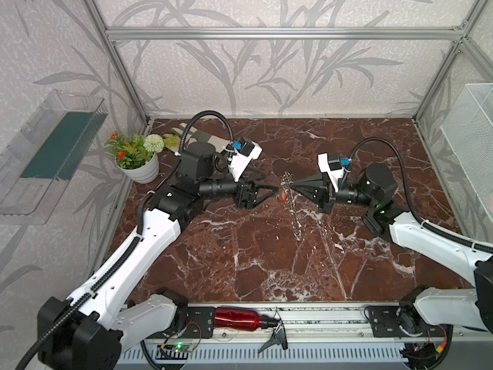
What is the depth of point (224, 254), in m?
0.870
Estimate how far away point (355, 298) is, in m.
0.793
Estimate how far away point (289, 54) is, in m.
1.063
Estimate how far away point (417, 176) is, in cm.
105.9
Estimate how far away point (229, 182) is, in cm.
63.1
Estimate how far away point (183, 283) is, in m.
0.820
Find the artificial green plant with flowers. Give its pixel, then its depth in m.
(132, 151), 0.884 m
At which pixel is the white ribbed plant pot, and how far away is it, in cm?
(145, 174), 97.4 cm
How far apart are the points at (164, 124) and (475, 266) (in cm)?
112.6
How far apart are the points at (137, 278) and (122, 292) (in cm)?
3.4
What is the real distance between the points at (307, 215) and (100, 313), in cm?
65.7
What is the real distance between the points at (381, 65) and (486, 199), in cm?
57.9
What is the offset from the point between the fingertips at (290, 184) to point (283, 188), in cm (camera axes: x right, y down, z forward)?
-1.9, 1.1, 0.6
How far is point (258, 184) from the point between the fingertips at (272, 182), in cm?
8.3
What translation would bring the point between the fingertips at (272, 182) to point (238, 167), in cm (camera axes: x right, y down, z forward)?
-7.3, -4.3, -7.2
